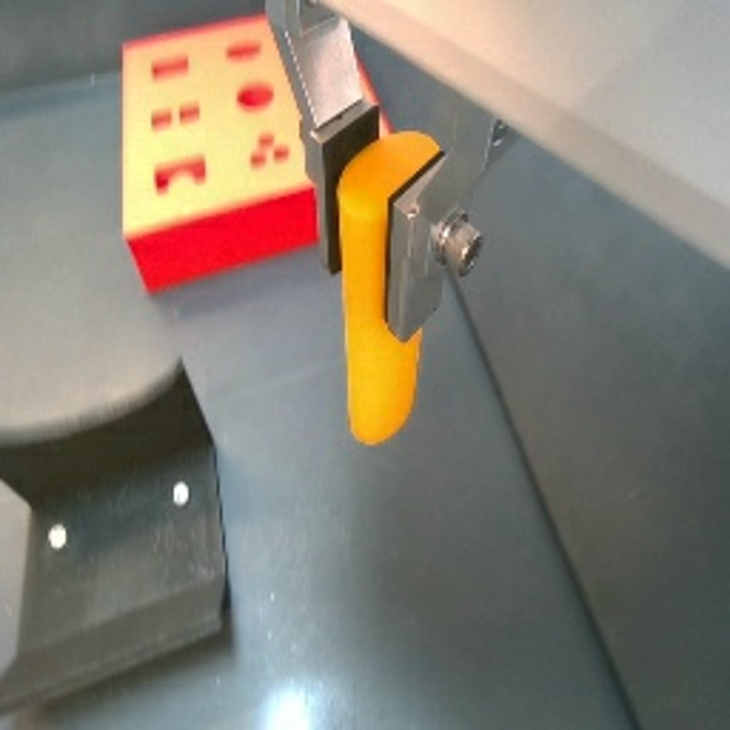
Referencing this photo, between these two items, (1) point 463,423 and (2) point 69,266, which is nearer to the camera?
(1) point 463,423

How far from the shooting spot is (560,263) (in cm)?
30.8

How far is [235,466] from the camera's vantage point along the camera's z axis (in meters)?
0.310

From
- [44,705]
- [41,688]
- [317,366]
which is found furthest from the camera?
[317,366]

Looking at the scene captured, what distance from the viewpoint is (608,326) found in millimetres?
277

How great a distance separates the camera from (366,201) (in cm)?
12.7

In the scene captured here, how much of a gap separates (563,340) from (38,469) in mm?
339

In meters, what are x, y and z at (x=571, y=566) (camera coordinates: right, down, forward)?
(0.133, 0.093, 0.273)

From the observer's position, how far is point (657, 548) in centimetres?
24.0

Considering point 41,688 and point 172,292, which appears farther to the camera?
point 172,292

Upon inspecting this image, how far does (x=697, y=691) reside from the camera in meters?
0.220

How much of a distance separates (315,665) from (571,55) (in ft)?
0.847

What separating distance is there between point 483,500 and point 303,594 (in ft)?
0.414

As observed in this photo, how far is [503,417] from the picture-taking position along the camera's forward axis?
32.6 centimetres

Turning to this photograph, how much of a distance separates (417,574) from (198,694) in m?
0.137

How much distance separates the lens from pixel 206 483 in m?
0.297

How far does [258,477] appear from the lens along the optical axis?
30.6 cm

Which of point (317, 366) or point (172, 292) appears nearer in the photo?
point (317, 366)

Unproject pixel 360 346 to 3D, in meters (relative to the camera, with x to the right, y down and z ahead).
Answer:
(0.002, -0.005, 0.167)

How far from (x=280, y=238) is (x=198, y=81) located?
161 mm

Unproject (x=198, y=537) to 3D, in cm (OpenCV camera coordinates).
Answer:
(-10.0, 8.2, 28.0)

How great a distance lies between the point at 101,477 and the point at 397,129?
368mm

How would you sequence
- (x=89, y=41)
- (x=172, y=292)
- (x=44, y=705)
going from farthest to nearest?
1. (x=89, y=41)
2. (x=172, y=292)
3. (x=44, y=705)
